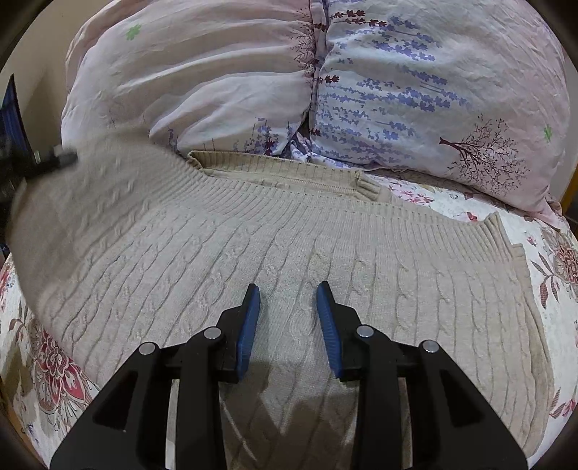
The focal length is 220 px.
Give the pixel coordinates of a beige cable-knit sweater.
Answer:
(289, 253)

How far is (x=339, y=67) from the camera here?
18.1 cm

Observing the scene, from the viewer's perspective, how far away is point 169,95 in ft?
0.613

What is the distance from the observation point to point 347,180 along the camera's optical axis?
0.209 meters

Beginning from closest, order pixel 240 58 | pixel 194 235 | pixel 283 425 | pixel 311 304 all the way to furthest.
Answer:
pixel 283 425, pixel 311 304, pixel 194 235, pixel 240 58

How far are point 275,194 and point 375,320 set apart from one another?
5.41 inches

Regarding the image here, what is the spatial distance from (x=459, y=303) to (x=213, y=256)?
0.159 meters

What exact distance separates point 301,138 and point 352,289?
0.195m

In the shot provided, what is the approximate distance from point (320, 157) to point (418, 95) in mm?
134

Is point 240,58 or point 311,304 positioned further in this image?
point 240,58

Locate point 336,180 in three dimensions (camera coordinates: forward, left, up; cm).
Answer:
(21.1, -4.8, 5.3)

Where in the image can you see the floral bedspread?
(556, 260)

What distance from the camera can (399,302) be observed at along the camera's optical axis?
0.361 feet

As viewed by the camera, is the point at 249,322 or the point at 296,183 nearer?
the point at 249,322

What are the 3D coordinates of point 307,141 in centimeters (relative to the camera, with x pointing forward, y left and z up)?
(24.7, -2.3, 11.0)

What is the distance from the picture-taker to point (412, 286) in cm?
11.8

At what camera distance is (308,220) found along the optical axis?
169 mm

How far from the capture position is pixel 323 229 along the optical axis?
0.161 metres

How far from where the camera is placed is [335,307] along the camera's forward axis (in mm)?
94
